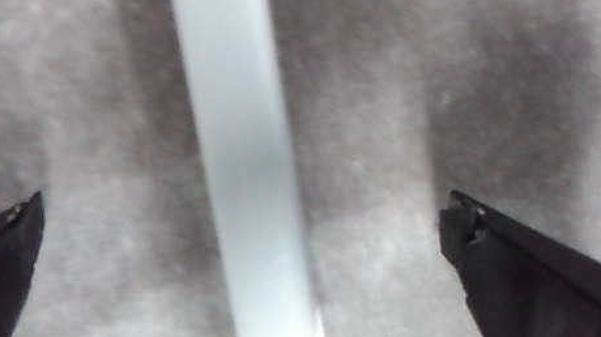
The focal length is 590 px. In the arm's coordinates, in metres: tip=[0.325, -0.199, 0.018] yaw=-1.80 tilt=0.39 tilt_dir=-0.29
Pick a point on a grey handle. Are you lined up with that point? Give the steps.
Grey handle: pixel (229, 107)
Spot straight below the gripper: (246, 213)
Gap right in the picture ≈ -0.004 m
Gap up in the picture ≈ 0.024 m
Picture right, in the arm's axes = (cos(yaw), sin(yaw)) = (cos(-1.80), sin(-1.80)) = (-0.227, -0.974)
Picture up, in the arm's axes = (-sin(yaw), cos(yaw)) = (0.974, -0.227)
Move = gap right · picture right + gap up · picture up = -0.004 · (-0.227, -0.974) + 0.024 · (0.974, -0.227) = (0.024, -0.002) m
Target = tip + move = (0.325, -0.199) + (0.024, -0.002) = (0.349, -0.201) m
Distance to move = √(0.024² + (-0.002)²) = 0.024 m
Lined up (within 0.02 m)? 0.024 ≥ 0.02, so no
